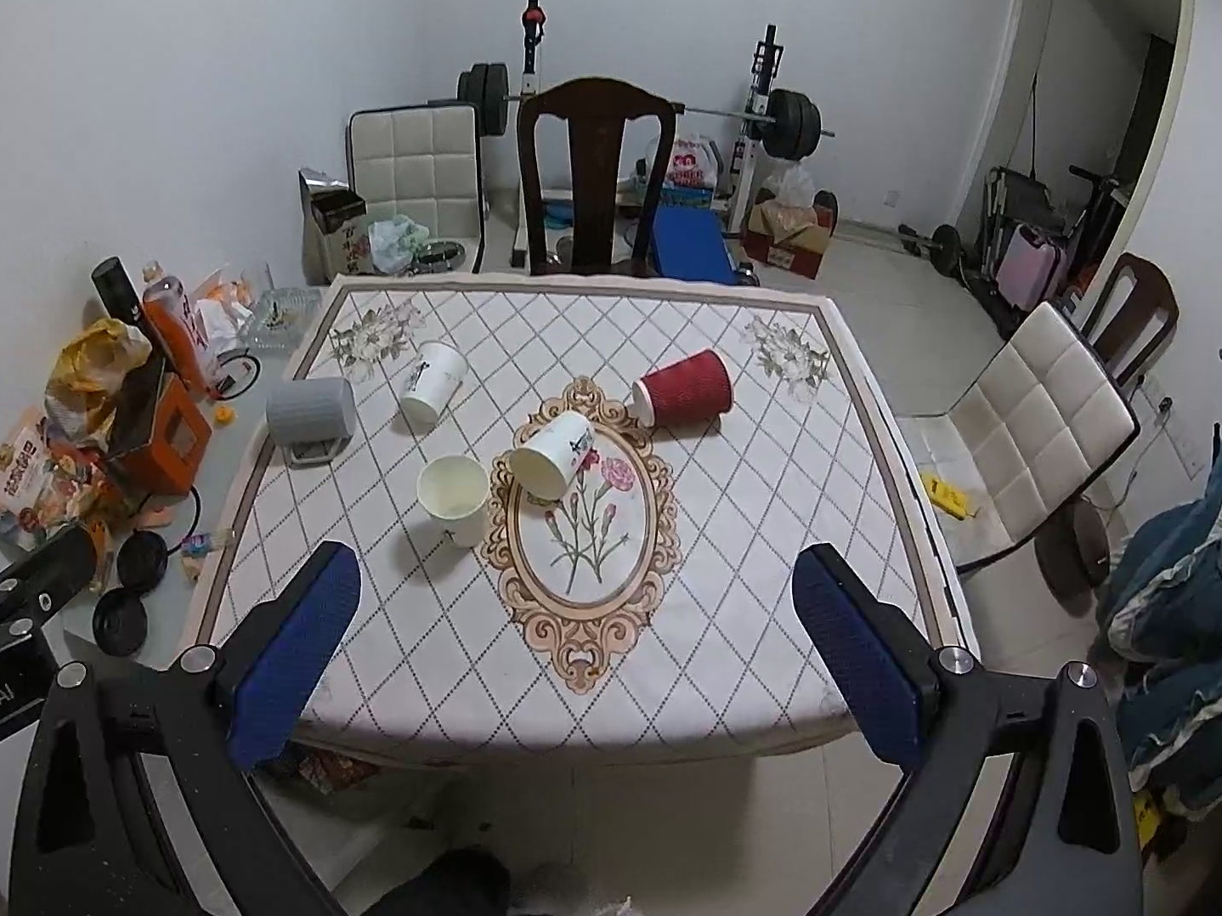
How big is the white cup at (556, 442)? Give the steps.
True size ~ 10.6 cm
Edge pixels: (527, 491), (575, 411)
Size in pixels = sqrt((575 - 527)**2 + (491 - 411)**2) = 93 px
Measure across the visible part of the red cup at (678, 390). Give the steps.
True size ~ 7.5 cm
Edge pixels: (669, 366), (692, 422)
Size in pixels = sqrt((692 - 669)**2 + (422 - 366)**2) = 61 px
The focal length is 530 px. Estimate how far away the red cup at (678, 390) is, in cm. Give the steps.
Distance from the camera = focal length * true size / size in pixels = 530 * 7.5 / 61 = 65.2 cm
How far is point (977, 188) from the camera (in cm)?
222.9
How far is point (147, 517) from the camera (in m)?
0.518
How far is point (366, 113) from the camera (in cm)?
129.7
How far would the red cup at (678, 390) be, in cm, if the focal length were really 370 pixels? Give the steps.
Distance from the camera = focal length * true size / size in pixels = 370 * 7.5 / 61 = 45.5 cm
